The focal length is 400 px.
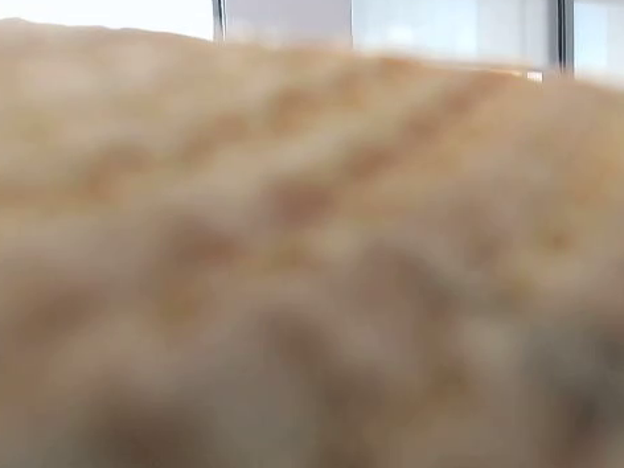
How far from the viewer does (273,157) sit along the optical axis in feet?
0.316

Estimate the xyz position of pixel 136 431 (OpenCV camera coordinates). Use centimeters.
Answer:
(-2.6, 3.0, 5.9)

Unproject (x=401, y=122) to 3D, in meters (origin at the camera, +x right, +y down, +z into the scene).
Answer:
(0.023, -0.028, 0.106)

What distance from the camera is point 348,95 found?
114mm

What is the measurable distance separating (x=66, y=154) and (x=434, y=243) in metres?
0.083

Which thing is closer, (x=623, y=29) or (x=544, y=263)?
(x=544, y=263)

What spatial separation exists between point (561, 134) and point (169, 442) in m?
0.116

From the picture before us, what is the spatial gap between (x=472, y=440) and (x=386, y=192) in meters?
0.054

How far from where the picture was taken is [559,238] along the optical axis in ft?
0.281

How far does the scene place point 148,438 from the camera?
0.192 feet

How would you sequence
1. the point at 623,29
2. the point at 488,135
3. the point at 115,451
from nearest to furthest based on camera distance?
the point at 115,451
the point at 488,135
the point at 623,29

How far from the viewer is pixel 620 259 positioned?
0.078 metres

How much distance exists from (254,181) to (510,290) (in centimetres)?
5.9

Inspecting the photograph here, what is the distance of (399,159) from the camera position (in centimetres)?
9.8

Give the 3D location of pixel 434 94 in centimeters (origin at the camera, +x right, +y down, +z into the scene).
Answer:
(3.4, -3.8, 11.4)

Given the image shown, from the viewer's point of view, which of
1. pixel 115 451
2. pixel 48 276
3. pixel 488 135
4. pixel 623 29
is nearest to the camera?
pixel 115 451

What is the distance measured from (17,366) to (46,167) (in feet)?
0.146

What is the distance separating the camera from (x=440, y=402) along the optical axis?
7.0 centimetres

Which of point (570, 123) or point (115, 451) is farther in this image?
point (570, 123)

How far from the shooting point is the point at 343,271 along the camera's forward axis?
8.2cm

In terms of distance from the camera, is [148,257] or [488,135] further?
[488,135]

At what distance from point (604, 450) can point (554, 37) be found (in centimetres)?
223.4

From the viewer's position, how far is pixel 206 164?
3.71 inches
